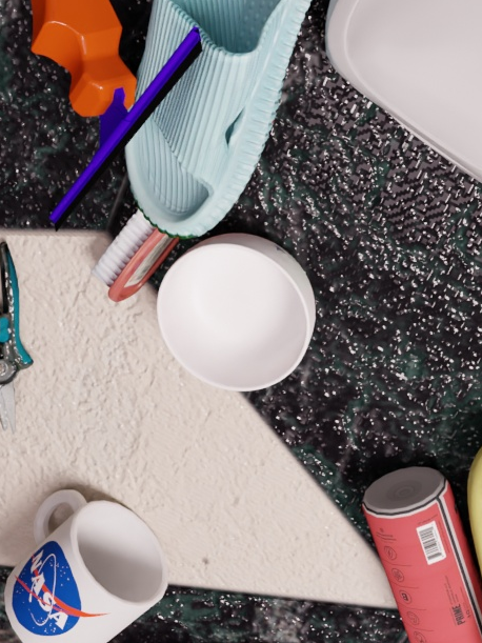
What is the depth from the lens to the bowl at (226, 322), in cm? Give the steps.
Edge pixels: (156, 310), (316, 311)
Physical size across the view ~ 10.8 cm
Size in the image = sqrt((316 - 156)**2 + (311 - 310)**2) = 160 px
Focal length ~ 970 px
Depth = focal length * physical size / size in the image = 970 * 10.8 / 160 = 65.5 cm
